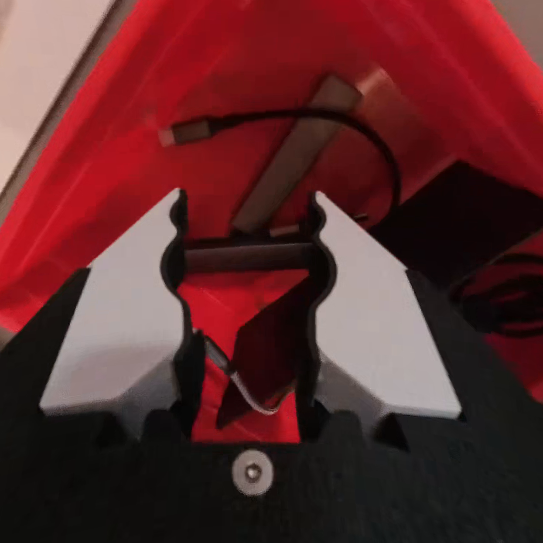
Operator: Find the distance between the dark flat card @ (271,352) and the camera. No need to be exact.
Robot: Roughly 217 millimetres from the viewpoint.
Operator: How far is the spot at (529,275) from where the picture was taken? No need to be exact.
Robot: It's about 217 millimetres away.
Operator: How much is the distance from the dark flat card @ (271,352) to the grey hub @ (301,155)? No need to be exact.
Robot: 116 millimetres or so.
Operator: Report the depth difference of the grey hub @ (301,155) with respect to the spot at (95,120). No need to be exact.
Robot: By about 90 millimetres.
